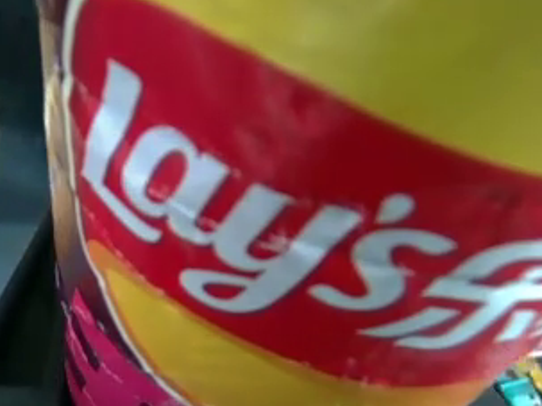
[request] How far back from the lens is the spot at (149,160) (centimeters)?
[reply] 4.8 centimeters.
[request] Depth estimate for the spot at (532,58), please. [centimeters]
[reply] 4.1 centimeters.
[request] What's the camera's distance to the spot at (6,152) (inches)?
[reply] 20.6 inches.
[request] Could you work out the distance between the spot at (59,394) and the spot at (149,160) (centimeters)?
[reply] 4.6 centimeters.
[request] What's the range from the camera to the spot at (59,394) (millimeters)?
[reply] 77 millimeters.
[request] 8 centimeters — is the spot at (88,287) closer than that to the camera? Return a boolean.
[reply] True
